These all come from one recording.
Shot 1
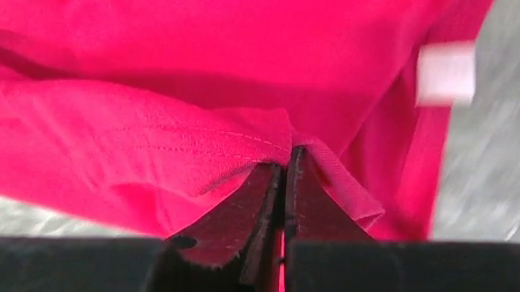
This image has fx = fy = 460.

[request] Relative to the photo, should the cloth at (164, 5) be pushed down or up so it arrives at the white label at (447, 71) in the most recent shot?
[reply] down
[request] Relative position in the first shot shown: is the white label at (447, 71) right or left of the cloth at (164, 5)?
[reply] right
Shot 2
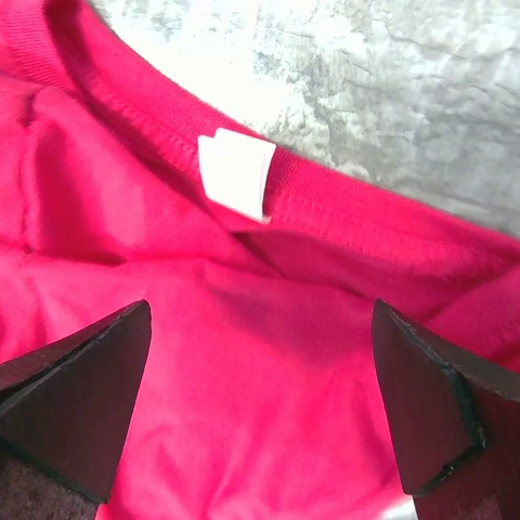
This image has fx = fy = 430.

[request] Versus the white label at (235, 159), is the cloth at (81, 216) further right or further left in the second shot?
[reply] left
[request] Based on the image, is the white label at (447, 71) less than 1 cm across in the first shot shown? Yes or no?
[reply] no
